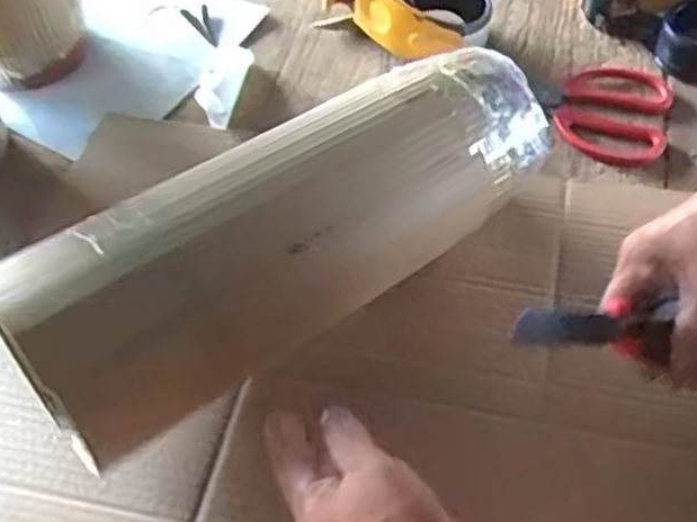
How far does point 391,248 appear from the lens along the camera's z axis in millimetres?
549

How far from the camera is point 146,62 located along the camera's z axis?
81.4 centimetres

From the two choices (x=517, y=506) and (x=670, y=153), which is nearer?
(x=517, y=506)

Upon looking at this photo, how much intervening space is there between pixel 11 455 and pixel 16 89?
36.6 centimetres

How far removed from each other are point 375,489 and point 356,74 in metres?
0.510

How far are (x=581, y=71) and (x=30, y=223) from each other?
0.526 metres

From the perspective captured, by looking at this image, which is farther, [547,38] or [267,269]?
[547,38]

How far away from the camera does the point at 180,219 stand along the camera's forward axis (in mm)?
483

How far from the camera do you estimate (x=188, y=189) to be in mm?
504

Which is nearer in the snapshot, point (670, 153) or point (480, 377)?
point (480, 377)

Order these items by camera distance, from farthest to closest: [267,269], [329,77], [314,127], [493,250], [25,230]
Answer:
[329,77] → [25,230] → [493,250] → [314,127] → [267,269]

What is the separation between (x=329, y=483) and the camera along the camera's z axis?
0.414 meters

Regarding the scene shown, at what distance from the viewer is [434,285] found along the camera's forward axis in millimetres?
612

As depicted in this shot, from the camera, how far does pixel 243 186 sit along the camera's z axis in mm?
504

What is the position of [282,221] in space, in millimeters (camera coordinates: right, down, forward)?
(-40, -24, 497)

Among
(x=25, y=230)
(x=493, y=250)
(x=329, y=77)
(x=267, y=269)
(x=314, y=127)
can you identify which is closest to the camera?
(x=267, y=269)

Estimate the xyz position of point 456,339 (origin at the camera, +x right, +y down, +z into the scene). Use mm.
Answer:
(80, 58, 596)

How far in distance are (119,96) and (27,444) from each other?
14.45 inches

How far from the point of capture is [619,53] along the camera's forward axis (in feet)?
2.616

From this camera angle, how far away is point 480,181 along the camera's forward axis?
0.583 m

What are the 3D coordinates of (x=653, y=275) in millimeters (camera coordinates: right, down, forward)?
(170, 8, 447)

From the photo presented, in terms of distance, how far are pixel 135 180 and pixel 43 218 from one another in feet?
0.275

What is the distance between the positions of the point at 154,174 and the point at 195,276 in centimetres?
28.9
